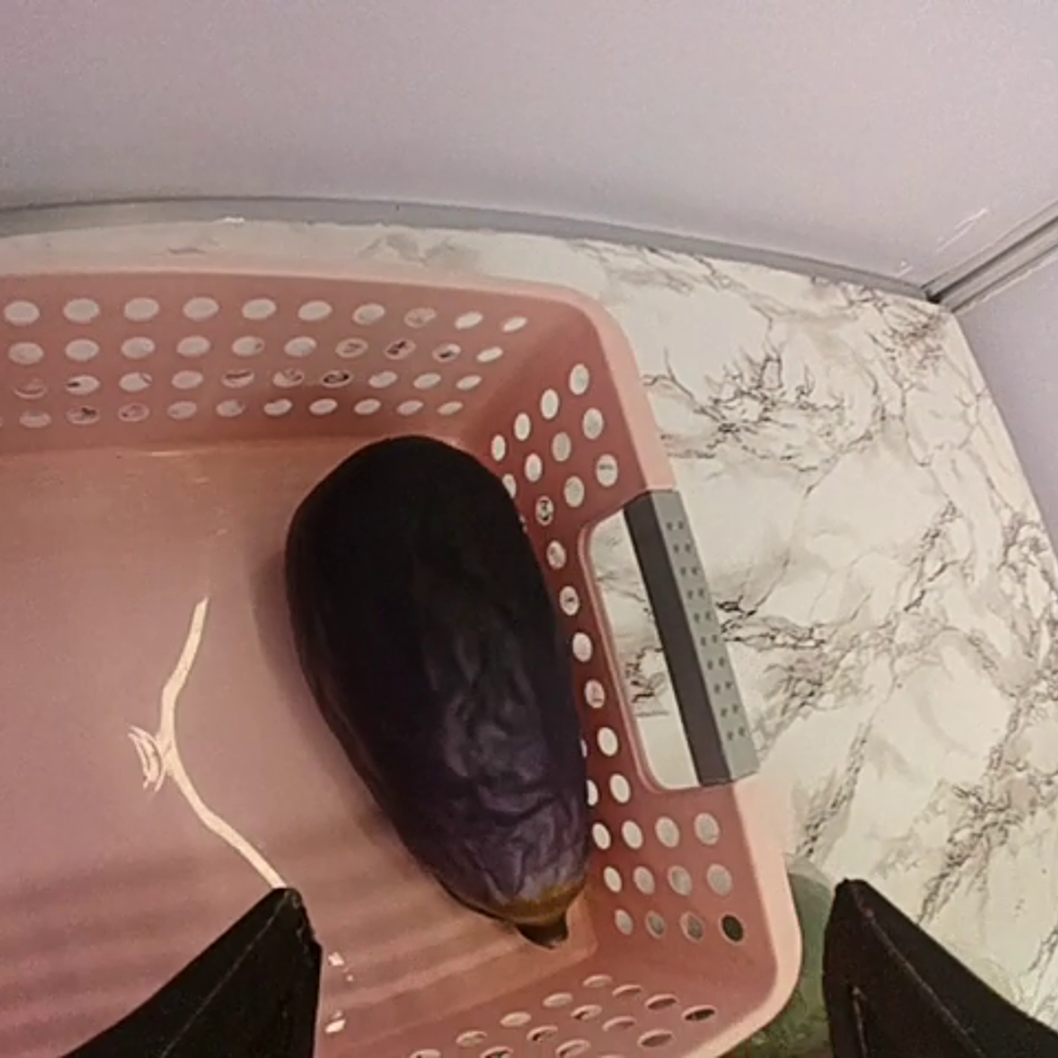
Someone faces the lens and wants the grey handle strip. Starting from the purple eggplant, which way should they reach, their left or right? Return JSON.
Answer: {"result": "left"}
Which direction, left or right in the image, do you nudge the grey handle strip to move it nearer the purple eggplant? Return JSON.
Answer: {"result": "left"}
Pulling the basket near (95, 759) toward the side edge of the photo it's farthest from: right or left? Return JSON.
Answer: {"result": "right"}
